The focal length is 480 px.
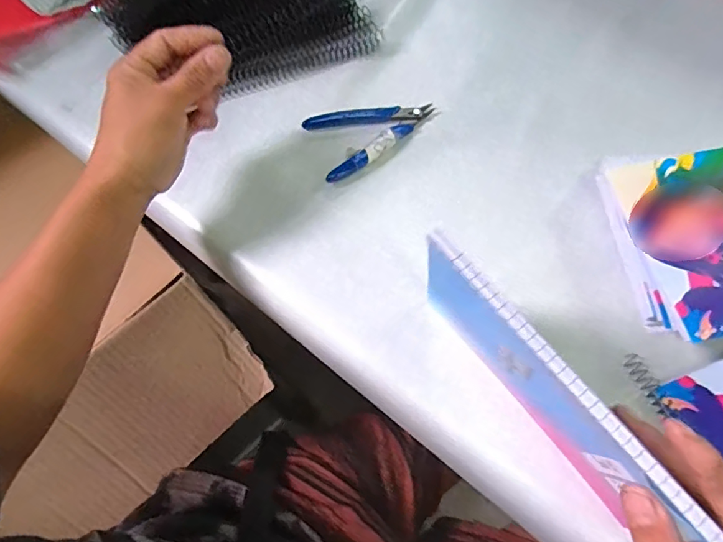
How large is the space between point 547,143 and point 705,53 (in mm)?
218

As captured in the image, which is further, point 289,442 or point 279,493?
point 289,442

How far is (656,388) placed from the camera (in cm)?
34.2

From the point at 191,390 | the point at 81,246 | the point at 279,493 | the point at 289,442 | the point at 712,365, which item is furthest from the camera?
the point at 191,390

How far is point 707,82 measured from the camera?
466 millimetres

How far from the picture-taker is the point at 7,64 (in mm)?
480

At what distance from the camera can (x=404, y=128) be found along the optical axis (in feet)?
1.44

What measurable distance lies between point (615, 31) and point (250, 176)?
1.330 ft

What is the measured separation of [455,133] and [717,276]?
0.23 m

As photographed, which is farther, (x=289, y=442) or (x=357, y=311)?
(x=289, y=442)

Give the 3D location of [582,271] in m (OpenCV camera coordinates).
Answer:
(0.177, 0.000, 0.383)

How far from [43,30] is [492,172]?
0.47 meters

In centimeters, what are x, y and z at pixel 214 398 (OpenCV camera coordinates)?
(-16.7, 14.5, 54.4)

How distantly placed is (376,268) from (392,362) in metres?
0.08

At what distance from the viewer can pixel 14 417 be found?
1.038ft

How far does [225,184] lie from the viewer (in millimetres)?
419

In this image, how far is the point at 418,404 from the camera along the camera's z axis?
0.35 m

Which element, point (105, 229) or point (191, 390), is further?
point (191, 390)

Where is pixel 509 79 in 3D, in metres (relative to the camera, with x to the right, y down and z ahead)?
(0.145, -0.187, 0.467)

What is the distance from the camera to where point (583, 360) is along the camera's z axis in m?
0.36

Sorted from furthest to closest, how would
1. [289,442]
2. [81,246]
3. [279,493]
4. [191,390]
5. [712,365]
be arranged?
[191,390] → [289,442] → [279,493] → [712,365] → [81,246]

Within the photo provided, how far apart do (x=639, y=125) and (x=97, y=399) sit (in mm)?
586

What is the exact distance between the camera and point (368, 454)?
48.5 cm
